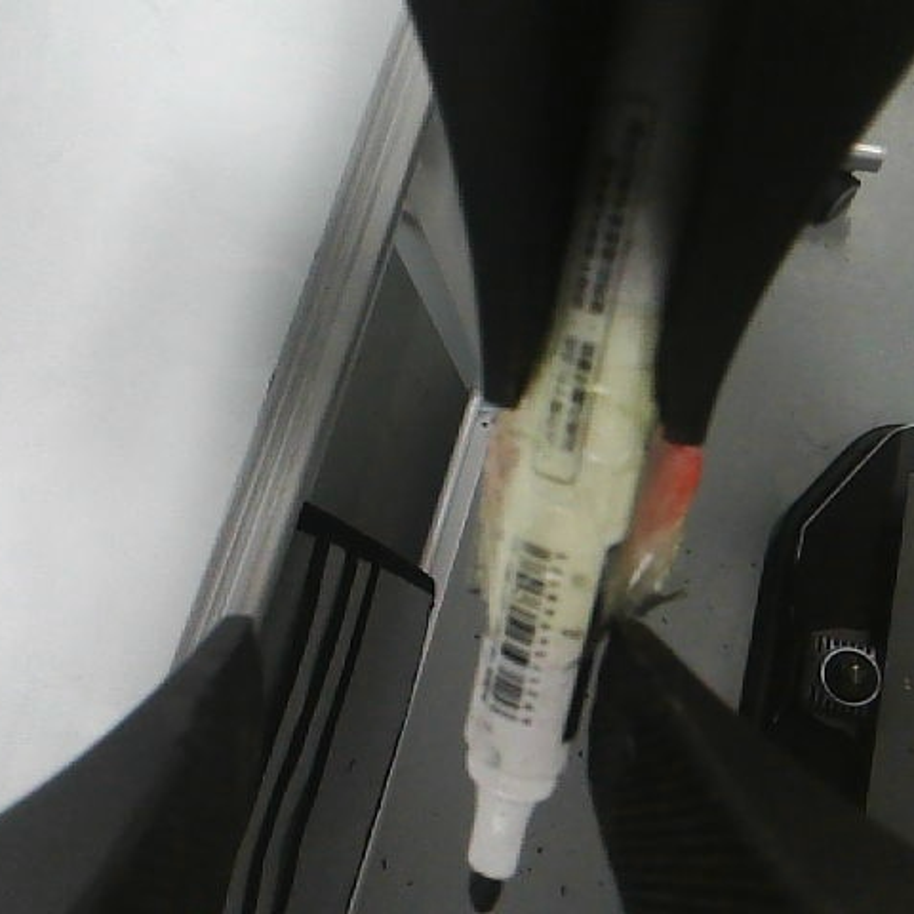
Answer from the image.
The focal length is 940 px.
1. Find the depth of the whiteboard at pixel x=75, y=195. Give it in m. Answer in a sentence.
The image puts the whiteboard at pixel x=75, y=195 at a depth of 0.231 m.
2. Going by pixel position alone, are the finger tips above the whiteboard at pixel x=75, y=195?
No.
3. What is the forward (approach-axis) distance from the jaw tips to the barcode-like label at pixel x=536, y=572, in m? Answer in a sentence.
The gripper's remaining advance to be level with the barcode-like label at pixel x=536, y=572 is 0.005 m.
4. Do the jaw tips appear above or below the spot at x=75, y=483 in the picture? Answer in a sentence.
In the picture, the jaw tips are below the spot at x=75, y=483.
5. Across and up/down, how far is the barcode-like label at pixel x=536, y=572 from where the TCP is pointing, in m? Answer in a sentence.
The horizontal and vertical correction to target the barcode-like label at pixel x=536, y=572 is 0.014 m to the right and 0.013 m up.
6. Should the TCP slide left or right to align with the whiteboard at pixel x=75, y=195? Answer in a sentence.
Measured against the claw, the whiteboard at pixel x=75, y=195 lies left.
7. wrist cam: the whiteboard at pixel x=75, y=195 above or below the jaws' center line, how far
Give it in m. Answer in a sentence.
Aligning the fingers with the whiteboard at pixel x=75, y=195, as seen in the wrist camera, takes a vertical move of 0.042 m up.
